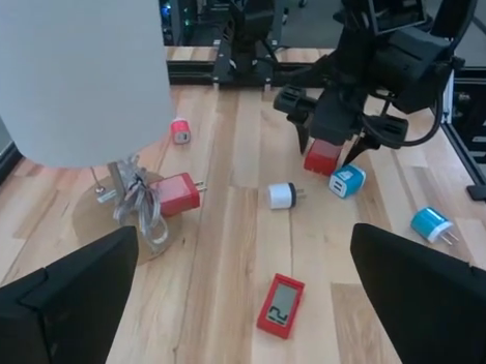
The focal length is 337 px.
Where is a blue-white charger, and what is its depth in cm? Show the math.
Pixel: (346, 180)
Opposite edges: (334, 192), (359, 168)
Apparent span = sqrt((359 - 334)^2 + (192 - 168)^2) = 35 px
True span ≈ 4.9 cm
Depth = focal length * true span / apparent span = 337 * 4.9 / 35 = 47.2 cm
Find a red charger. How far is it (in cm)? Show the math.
Pixel: (320, 155)
Opposite edges: (307, 152), (337, 161)
Apparent span = sqrt((337 - 307)^2 + (161 - 152)^2) = 31 px
True span ≈ 4.6 cm
Depth = focal length * true span / apparent span = 337 * 4.6 / 31 = 50.0 cm
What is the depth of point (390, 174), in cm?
52.2
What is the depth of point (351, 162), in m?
0.543
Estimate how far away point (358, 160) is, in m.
0.546
